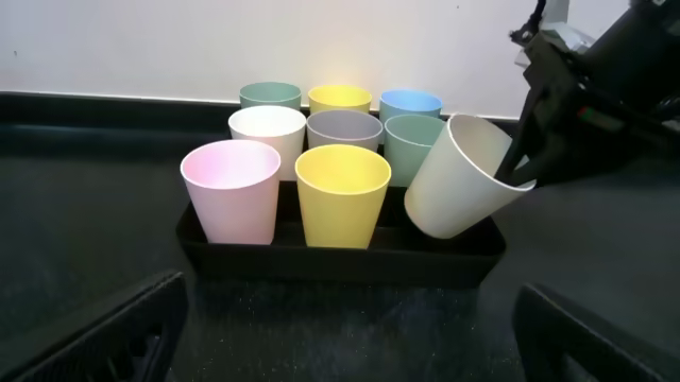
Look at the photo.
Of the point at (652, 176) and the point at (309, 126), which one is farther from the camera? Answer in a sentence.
In this photo, of the point at (309, 126) and the point at (652, 176), the more distant one is the point at (652, 176).
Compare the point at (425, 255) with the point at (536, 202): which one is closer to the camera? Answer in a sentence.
Comparing the point at (425, 255) with the point at (536, 202), the nearer to the camera is the point at (425, 255).
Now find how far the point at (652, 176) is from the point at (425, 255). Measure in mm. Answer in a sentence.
Going straight from the point at (425, 255) to the point at (652, 176) covers 443 mm.
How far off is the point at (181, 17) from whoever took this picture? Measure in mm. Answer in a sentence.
Along the camera's viewing axis, the point at (181, 17) is 447 mm out.
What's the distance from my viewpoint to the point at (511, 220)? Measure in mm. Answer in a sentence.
The range from the camera to the point at (511, 220) is 378 mm.
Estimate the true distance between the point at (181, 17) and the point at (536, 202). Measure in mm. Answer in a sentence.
The Euclidean distance from the point at (181, 17) to the point at (536, 202) measures 504 mm.
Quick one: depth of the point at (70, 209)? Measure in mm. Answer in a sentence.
The camera's distance to the point at (70, 209) comes out to 354 mm.
